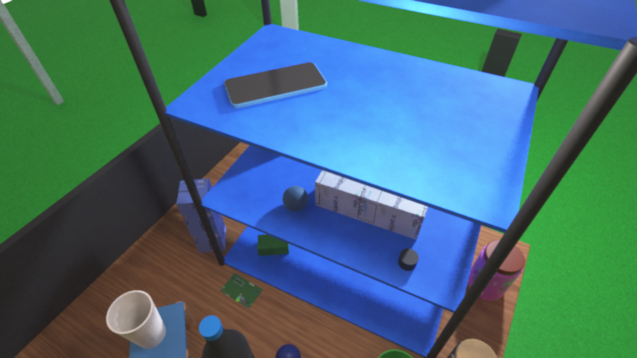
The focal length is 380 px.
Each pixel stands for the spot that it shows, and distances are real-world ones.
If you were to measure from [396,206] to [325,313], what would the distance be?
0.339m

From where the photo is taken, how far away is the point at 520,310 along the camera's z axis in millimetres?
1602

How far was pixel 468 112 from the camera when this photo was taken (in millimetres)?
576

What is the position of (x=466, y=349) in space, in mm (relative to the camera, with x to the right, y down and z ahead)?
(267, 309, 684)

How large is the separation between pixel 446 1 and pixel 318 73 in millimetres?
348

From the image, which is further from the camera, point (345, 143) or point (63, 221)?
point (63, 221)

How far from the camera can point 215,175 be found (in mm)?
1134

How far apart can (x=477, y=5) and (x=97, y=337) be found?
3.054 ft

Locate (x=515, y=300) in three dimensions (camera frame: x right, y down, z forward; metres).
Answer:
(0.450, 0.277, 0.865)

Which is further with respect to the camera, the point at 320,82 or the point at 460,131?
the point at 320,82

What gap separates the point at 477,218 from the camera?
1.459 ft

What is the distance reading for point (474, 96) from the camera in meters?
0.602

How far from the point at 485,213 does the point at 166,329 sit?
0.634 m

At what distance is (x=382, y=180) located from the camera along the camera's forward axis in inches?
19.12

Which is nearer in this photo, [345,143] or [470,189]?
[470,189]

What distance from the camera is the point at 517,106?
584mm

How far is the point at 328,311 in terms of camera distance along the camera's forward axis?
84.4cm
